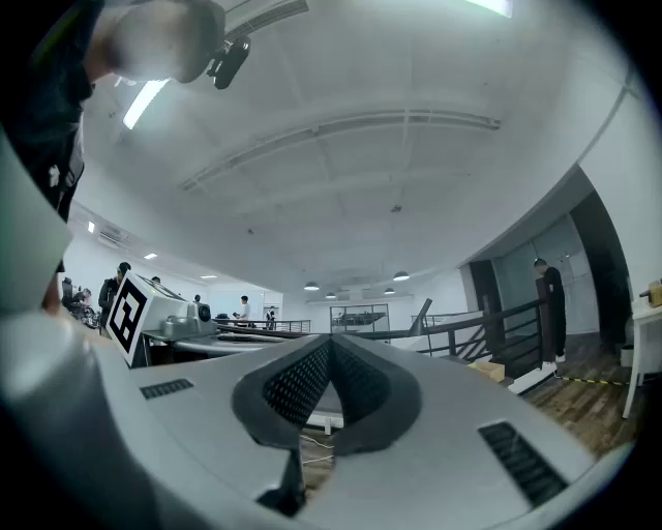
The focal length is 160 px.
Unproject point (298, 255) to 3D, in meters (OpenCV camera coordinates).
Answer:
(-1.159, -0.178, 5.042)

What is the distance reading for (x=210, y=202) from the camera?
2720 millimetres

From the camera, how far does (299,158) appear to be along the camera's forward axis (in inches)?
88.57

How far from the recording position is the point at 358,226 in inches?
154.78

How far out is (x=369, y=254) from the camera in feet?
16.721

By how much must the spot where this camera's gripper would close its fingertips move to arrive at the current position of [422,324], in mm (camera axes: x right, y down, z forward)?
(621, 390, 845)

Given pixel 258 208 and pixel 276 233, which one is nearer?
pixel 258 208

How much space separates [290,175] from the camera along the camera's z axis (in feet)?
8.399

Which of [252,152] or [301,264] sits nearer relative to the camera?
[252,152]

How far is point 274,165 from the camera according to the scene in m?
2.300

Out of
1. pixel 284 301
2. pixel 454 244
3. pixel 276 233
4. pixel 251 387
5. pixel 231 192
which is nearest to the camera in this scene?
pixel 251 387

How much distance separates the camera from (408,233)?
4.265 meters

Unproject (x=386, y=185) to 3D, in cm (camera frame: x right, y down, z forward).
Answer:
(103.8, -147.6, 282.5)

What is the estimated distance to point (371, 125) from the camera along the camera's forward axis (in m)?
1.622

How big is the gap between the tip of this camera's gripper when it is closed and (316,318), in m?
6.629

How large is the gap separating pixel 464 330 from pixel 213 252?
19.204 ft

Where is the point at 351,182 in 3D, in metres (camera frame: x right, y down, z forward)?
(0.332, -1.484, 2.784)

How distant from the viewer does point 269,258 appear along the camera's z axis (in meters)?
4.630

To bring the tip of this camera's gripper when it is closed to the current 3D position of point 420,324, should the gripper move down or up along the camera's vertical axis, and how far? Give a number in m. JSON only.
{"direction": "down", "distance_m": 0.386}

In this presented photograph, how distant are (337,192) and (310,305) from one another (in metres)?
4.940

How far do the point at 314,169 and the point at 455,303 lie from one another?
474.9cm

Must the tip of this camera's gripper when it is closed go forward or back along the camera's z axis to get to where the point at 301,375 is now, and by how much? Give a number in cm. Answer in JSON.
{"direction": "back", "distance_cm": 3.3}

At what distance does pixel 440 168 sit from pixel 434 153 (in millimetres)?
412

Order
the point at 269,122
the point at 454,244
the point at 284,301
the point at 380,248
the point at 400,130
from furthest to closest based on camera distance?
the point at 284,301
the point at 380,248
the point at 454,244
the point at 400,130
the point at 269,122

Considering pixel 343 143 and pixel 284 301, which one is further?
pixel 284 301

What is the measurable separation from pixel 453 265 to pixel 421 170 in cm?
244.2

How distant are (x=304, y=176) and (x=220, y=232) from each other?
2.401 metres
